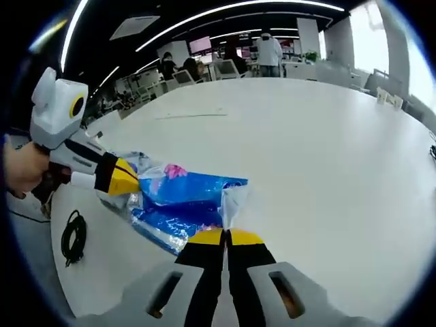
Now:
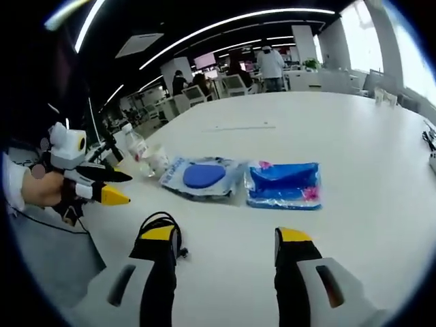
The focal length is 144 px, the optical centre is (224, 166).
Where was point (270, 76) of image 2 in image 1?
[264, 63]
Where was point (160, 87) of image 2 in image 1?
[156, 70]
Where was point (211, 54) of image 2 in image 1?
[207, 38]
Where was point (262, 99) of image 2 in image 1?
[238, 84]
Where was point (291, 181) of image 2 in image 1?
[182, 209]
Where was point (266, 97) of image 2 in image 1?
[245, 81]
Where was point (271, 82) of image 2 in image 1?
[266, 71]
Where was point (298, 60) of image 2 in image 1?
[300, 53]
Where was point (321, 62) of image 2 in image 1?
[323, 57]
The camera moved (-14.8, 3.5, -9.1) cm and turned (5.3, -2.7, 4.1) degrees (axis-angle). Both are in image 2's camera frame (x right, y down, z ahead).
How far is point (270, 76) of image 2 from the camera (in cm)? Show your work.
In image 1: (264, 63)
Lens distortion: too large to triangulate
Depth by eye ≈ 215.3 cm
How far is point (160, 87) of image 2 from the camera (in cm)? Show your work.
In image 1: (156, 70)
Lens distortion: too large to triangulate
Depth by eye ≈ 481.9 cm
